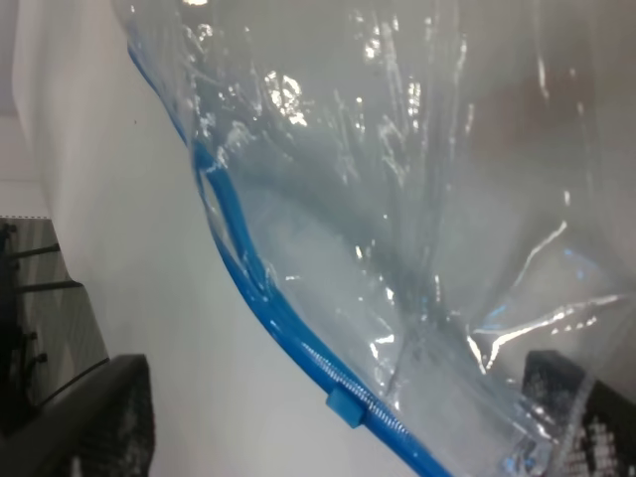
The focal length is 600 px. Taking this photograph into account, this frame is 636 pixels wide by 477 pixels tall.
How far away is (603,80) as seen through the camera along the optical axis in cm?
11.8

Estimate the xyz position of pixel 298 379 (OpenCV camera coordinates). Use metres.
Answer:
(-0.007, 0.047, 0.204)

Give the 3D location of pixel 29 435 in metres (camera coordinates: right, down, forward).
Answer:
(-0.042, 0.028, 0.088)

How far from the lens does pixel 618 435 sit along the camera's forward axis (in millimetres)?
88

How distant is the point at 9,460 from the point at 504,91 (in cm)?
11.8

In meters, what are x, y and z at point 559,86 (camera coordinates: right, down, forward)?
(0.050, -0.031, 0.126)

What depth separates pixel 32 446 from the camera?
3.33 inches

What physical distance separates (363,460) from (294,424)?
35 millimetres

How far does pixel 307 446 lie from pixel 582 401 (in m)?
0.12

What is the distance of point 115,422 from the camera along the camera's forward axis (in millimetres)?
104

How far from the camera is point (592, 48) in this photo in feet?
0.39

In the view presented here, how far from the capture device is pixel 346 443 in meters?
0.18

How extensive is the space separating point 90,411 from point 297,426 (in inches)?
4.58

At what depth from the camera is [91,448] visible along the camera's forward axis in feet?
0.31

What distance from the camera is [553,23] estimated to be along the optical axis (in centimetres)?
12.6

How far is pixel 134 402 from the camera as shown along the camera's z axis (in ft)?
0.37

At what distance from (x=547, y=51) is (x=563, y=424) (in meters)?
0.07
